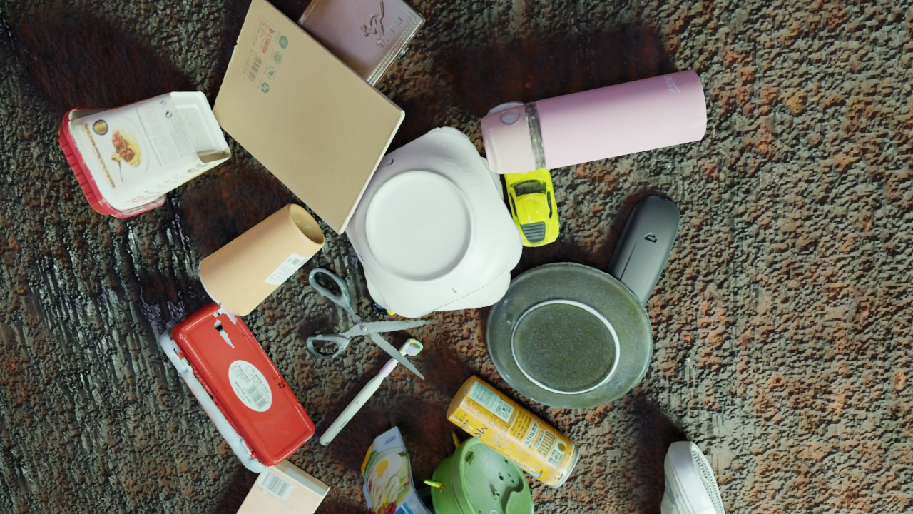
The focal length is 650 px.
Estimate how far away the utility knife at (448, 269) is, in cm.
71.0
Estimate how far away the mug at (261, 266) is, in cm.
71.7
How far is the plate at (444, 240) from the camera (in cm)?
68.6
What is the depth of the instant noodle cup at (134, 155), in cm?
68.2
